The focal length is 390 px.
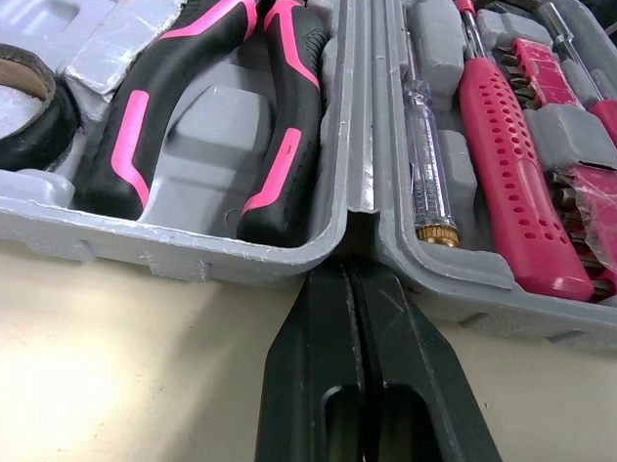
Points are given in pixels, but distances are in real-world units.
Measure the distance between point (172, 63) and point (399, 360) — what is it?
0.090 metres

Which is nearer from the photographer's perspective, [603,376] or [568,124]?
[603,376]

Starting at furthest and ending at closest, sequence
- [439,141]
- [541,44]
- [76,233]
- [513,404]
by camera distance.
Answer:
[541,44] > [439,141] > [513,404] > [76,233]

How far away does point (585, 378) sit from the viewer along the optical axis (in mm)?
104

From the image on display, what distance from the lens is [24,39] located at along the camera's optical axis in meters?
0.107

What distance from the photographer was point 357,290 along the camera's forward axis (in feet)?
0.243

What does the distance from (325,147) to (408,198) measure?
24 mm

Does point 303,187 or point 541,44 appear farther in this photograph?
point 541,44

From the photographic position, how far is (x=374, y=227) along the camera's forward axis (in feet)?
0.274

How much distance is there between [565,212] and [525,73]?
0.222 feet

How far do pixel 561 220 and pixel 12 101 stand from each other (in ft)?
0.482

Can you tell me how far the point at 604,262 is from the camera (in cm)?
9.8

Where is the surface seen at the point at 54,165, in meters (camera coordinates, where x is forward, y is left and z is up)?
(0.088, 0.059, 0.015)

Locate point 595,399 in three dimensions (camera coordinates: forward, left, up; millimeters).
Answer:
(102, -77, -45)

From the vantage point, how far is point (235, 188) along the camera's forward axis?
0.333 feet

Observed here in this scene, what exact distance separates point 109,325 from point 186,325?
17mm

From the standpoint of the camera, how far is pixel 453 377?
5.8cm

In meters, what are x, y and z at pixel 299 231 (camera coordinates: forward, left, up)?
(0.087, 0.002, 0.000)

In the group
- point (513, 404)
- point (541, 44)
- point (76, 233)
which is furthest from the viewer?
point (541, 44)

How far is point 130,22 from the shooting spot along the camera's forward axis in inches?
4.18

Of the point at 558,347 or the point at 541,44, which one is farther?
the point at 541,44

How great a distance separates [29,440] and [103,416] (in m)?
0.012

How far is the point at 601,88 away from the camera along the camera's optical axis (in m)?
0.158
